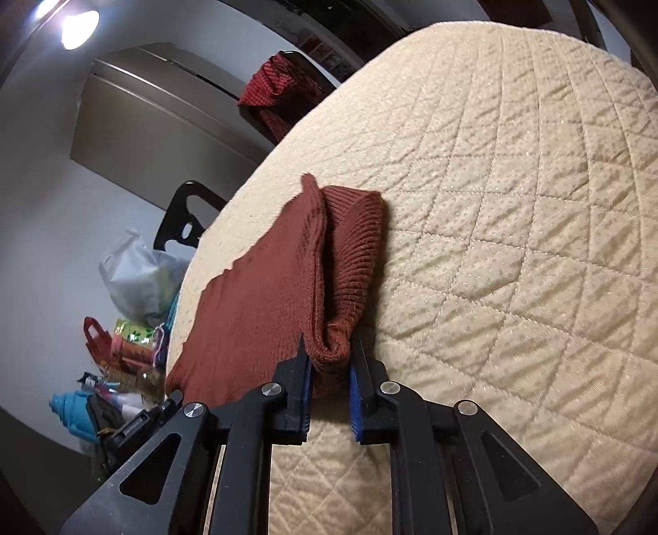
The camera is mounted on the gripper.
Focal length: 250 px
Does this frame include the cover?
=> Yep
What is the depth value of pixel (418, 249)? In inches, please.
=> 5.4 in
